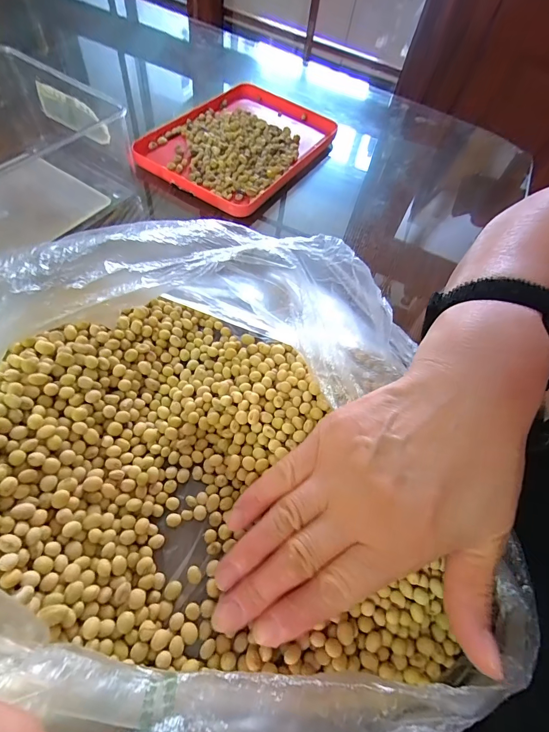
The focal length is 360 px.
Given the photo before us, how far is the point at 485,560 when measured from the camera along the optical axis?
155mm

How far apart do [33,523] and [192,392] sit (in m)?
0.102

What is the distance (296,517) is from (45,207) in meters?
0.322

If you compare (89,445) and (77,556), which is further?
(89,445)

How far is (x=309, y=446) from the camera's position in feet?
0.604

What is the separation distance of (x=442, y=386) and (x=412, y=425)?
24 millimetres

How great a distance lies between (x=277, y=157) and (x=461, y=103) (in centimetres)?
74.6

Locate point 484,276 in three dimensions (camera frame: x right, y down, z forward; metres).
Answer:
(0.121, -0.051, 0.208)

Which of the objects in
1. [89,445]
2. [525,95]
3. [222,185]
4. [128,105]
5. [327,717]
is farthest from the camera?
[128,105]

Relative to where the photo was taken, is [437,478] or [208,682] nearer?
[208,682]

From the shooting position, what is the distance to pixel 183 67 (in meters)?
1.242

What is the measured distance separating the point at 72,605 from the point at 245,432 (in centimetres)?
11.3

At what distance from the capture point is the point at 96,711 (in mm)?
115

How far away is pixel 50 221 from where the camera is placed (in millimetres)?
306

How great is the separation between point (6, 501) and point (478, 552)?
211 millimetres

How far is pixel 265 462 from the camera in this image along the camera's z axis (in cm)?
20.5

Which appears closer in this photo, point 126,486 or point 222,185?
point 126,486

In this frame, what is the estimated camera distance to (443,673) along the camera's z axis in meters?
0.169

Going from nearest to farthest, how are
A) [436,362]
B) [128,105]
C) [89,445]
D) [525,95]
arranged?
[436,362] < [89,445] < [525,95] < [128,105]

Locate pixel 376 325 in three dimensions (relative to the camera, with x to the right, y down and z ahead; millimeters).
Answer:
(69, -27, 243)

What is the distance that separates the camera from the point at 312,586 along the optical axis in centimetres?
16.3

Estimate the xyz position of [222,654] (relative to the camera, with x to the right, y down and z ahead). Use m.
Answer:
(-0.025, 0.136, 0.168)

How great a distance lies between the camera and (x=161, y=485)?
0.204 m
